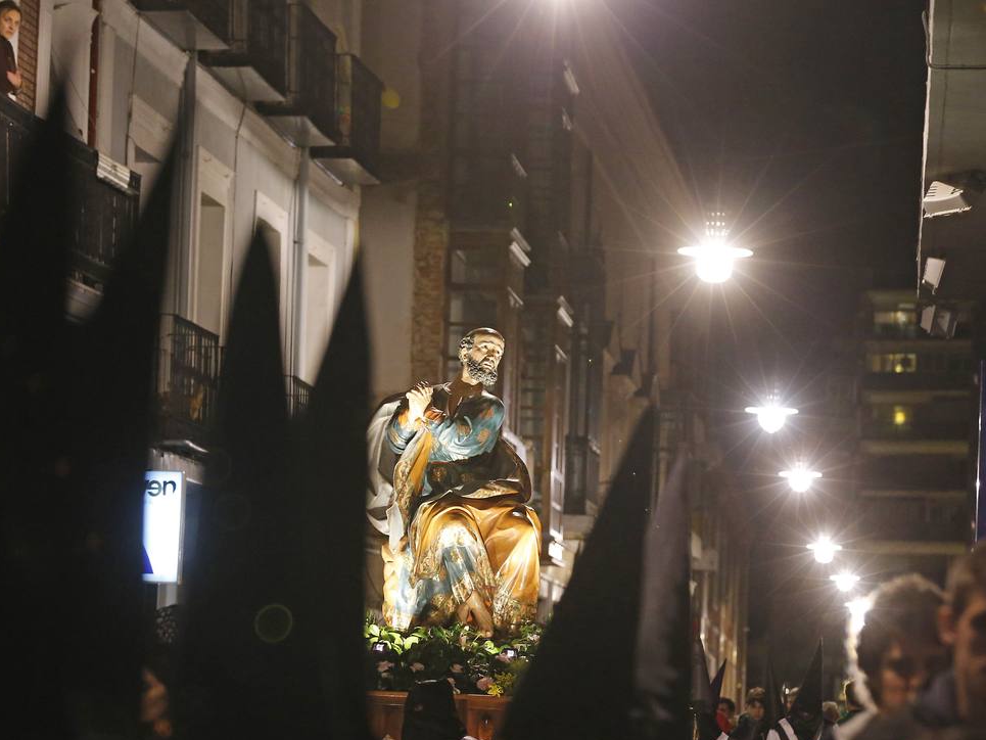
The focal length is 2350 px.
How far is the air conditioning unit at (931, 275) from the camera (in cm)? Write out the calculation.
Endpoints: (942, 258), (933, 293)
True size ≈ 32.2 cm
Size in pixels = sqrt((942 - 933)^2 + (293 - 258)^2) = 36 px
Distance from the camera = focal length * true size / size in pixels = 2350 * 32.2 / 36 = 2101.9 cm
